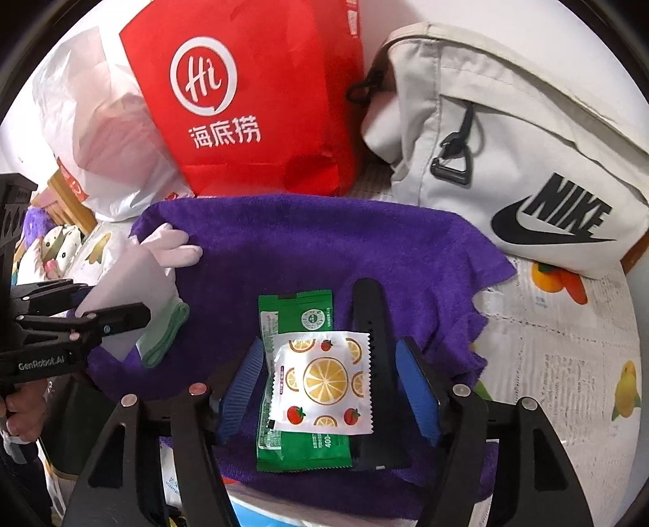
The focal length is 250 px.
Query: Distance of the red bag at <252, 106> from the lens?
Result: 167 mm
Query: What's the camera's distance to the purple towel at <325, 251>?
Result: 207 mm
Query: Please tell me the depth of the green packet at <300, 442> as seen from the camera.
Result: 121 mm
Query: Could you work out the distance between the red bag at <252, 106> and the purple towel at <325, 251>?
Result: 143 mm
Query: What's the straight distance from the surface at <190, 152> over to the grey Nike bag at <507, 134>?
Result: 309 mm
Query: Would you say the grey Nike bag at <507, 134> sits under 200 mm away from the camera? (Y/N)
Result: Y
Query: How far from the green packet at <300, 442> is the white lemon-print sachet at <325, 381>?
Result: 41 mm
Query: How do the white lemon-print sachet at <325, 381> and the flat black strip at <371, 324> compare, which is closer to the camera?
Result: The white lemon-print sachet
